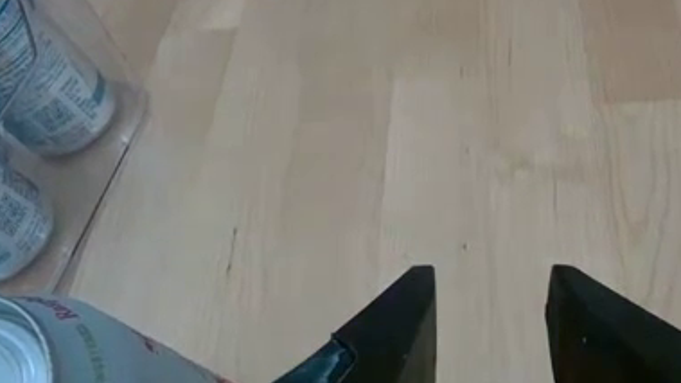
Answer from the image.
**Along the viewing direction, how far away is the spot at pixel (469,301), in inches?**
8.7 in or so.

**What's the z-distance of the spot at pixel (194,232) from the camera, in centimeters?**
The camera is 27.2 cm from the spot at pixel (194,232).

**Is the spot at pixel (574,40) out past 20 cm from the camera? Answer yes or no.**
Yes.

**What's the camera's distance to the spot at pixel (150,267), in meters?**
Roughly 0.269 m from the viewpoint.

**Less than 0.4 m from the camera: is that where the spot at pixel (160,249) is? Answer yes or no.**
Yes.

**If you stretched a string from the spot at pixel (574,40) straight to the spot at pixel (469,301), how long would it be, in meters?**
Close to 0.141 m.

